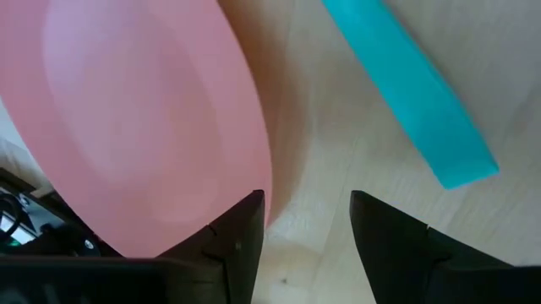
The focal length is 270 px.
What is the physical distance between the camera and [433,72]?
88 millimetres

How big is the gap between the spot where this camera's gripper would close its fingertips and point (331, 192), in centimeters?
2.1

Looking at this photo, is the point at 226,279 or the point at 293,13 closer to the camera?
the point at 226,279

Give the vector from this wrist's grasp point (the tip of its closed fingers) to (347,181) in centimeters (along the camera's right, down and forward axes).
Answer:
(2.2, -0.7, 0.9)

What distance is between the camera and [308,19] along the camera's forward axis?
10.4cm

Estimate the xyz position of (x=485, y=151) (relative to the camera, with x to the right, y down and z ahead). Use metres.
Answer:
(0.069, -0.001, 0.088)

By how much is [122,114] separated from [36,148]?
107 millimetres

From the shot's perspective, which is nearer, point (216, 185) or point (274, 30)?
point (274, 30)

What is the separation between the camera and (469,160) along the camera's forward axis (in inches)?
3.56

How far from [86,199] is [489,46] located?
10.33 inches

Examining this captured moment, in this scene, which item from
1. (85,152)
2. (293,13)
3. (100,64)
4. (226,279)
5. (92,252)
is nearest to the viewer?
(226,279)

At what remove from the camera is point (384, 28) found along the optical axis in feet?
0.291

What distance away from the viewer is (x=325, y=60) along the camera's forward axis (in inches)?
4.17

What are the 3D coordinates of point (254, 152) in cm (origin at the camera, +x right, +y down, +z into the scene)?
(-0.9, -0.1, 12.6)

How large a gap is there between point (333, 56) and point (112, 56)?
0.127 m

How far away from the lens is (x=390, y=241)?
6.4 cm

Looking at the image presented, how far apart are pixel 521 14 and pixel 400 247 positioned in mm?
78

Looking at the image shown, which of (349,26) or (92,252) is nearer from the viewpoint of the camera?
(349,26)

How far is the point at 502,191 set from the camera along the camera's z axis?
0.095 metres

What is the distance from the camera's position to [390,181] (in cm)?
11.1

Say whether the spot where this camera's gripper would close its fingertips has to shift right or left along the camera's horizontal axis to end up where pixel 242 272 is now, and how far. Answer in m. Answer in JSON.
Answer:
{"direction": "left", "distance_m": 0.018}

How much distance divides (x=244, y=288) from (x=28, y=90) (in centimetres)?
22.8

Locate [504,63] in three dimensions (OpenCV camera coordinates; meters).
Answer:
(0.072, -0.028, 0.084)

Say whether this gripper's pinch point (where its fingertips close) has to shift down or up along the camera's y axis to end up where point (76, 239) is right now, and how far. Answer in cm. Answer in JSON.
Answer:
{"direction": "down", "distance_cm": 5.9}

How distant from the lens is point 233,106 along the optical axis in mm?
125

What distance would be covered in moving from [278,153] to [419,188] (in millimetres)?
61

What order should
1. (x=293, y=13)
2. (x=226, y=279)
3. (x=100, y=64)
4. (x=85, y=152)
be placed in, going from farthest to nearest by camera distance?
(x=85, y=152)
(x=100, y=64)
(x=293, y=13)
(x=226, y=279)
